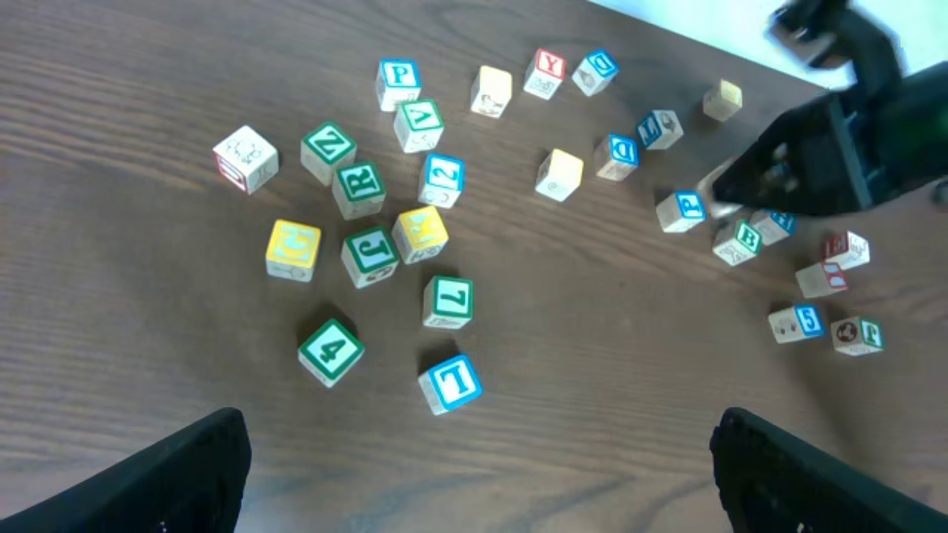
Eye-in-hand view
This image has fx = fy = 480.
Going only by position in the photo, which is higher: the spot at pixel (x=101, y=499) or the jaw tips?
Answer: the jaw tips
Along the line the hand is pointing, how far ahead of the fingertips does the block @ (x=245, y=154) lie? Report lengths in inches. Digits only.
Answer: 10.4
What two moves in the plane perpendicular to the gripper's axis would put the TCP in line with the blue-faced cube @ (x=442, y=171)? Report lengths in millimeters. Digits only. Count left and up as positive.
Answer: [28, -27]
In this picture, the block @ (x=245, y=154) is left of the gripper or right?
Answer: left
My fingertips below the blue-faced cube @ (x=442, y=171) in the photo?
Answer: yes
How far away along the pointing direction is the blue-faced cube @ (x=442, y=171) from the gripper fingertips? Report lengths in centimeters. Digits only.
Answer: 30.7
